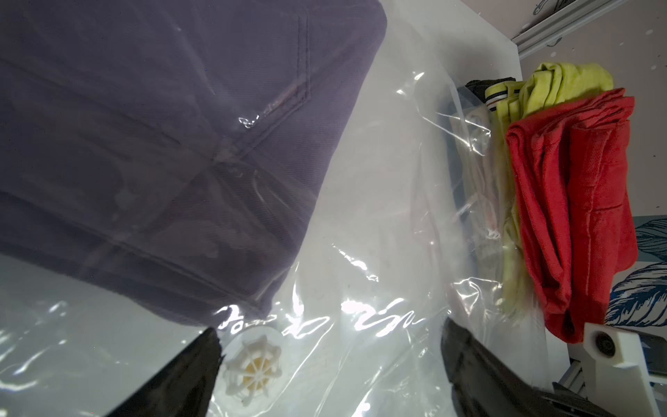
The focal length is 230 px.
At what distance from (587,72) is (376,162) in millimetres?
304

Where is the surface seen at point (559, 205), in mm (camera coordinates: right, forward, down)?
(246, 252, 2)

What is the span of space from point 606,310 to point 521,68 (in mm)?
606

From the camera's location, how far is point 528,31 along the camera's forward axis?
1.882 feet

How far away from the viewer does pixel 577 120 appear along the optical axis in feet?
0.83

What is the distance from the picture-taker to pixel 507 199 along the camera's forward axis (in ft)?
0.93

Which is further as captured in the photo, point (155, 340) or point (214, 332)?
point (155, 340)

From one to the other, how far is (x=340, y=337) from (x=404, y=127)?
241 millimetres

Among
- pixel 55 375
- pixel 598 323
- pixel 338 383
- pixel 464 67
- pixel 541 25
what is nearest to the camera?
pixel 55 375

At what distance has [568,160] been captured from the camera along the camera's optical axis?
0.25 m

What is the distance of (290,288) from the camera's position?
0.647 feet

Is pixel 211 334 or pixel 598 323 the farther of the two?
pixel 598 323

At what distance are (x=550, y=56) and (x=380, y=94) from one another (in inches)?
23.15

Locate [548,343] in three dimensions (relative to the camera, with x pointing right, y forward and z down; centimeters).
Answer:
(42.5, 45.9, 25.8)

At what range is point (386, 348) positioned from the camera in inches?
9.61

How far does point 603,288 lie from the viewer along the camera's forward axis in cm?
24.7

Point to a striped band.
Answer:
(494, 98)

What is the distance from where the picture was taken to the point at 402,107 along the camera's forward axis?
30.7 centimetres

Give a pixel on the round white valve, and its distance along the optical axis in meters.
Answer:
(255, 365), 0.176 meters
